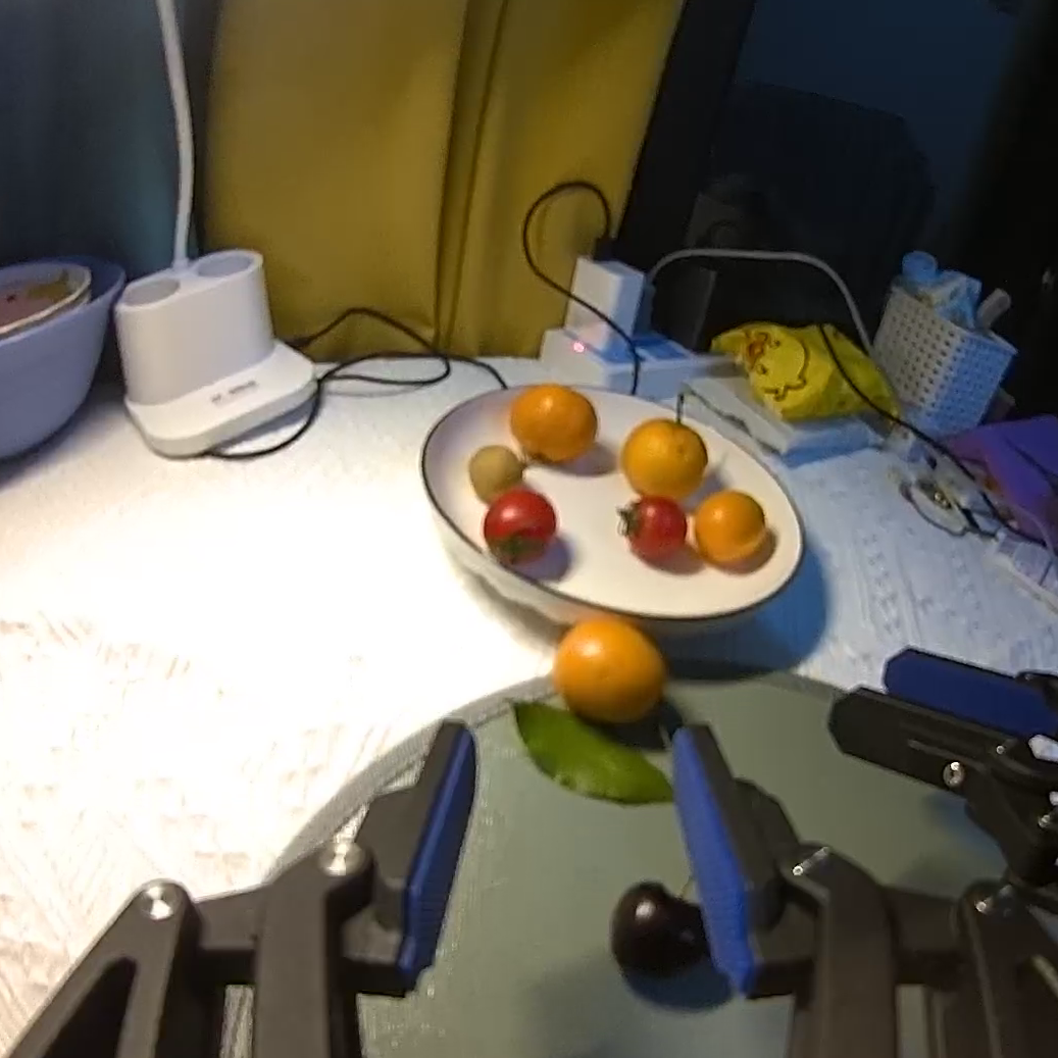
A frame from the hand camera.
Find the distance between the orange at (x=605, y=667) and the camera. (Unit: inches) 8 in.
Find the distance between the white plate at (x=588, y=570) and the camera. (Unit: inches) 10 in.
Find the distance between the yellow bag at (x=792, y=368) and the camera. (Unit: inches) 15 in.
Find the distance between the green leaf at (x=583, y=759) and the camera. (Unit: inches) 8 in.
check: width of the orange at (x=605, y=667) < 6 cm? Yes.
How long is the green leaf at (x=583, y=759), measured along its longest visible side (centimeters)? 5 cm.
